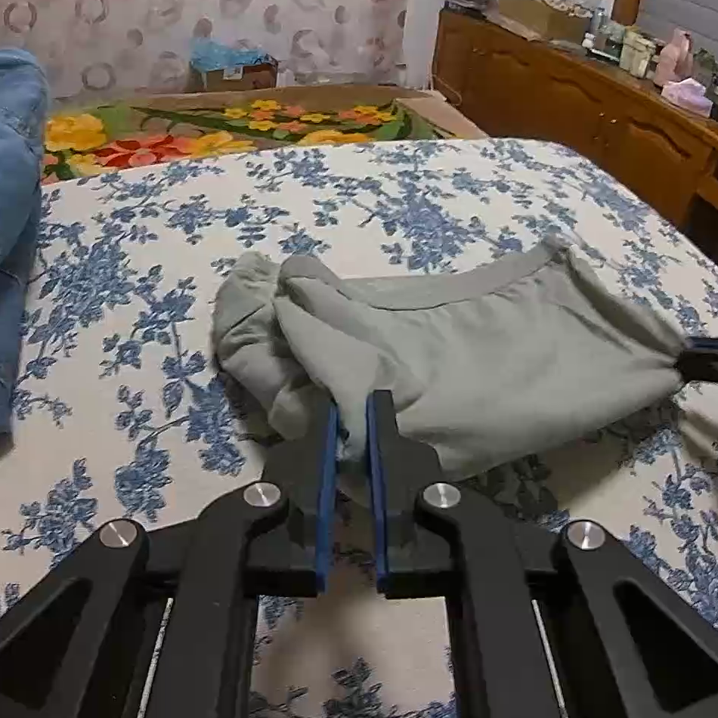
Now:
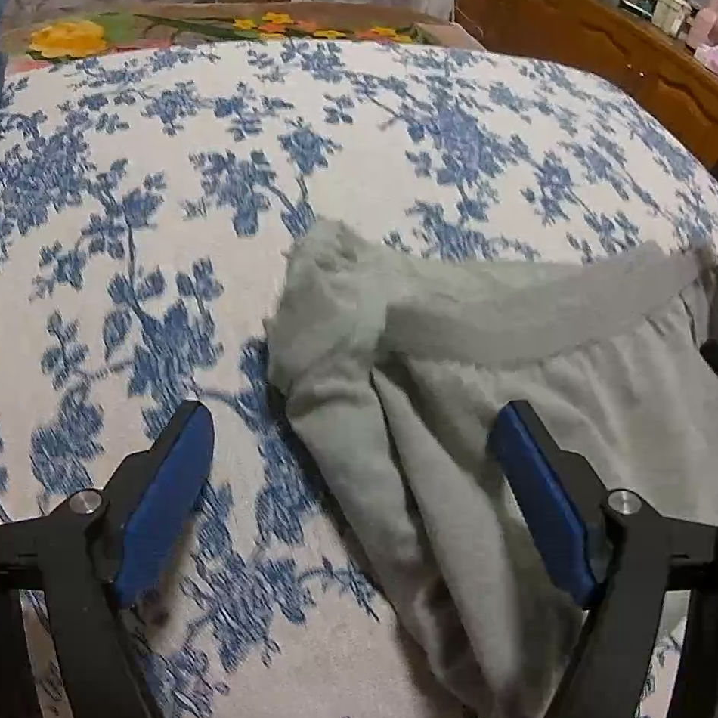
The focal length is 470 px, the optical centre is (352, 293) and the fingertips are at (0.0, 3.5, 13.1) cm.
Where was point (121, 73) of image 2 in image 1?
[142, 187]
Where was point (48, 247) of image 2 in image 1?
[108, 337]
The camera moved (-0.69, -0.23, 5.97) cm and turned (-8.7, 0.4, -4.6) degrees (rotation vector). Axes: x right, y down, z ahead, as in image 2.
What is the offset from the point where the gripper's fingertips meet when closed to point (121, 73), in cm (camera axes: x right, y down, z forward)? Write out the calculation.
Same point in image 1: (142, 187)
Lens distortion: too large to triangulate
Estimated depth ~ 25.0 cm
Right of the camera ~ -14.8 cm
Down from the camera ~ -14.1 cm
From the fingertips = (right, down, depth) - fingertips = (-14.8, -14.1, 25.0) - (0.0, 3.5, 13.1) = (-14.8, -17.6, 11.9) cm
Is that point where the fingertips would close? no
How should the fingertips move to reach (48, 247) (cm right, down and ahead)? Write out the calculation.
Same point in image 1: (108, 337)
Lens distortion: too large to triangulate
Estimated depth ~ 15.5 cm
Right of the camera ~ -11.9 cm
Down from the camera ~ -1.8 cm
From the fingertips = (right, down, depth) - fingertips = (-11.9, -1.8, 15.5) - (0.0, 3.5, 13.1) = (-11.9, -5.3, 2.4) cm
Is that point where the fingertips would close? no
